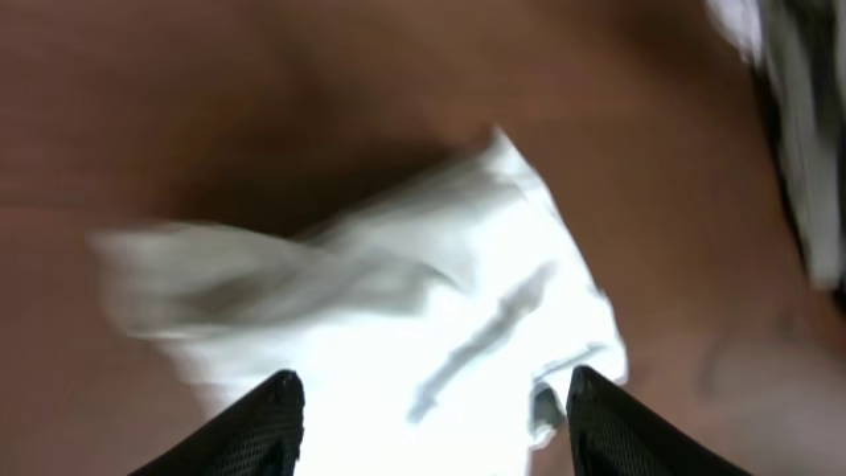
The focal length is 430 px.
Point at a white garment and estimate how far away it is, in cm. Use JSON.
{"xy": [430, 311], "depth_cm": 19.0}
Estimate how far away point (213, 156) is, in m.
0.239
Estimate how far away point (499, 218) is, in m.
0.225
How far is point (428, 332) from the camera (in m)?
0.190
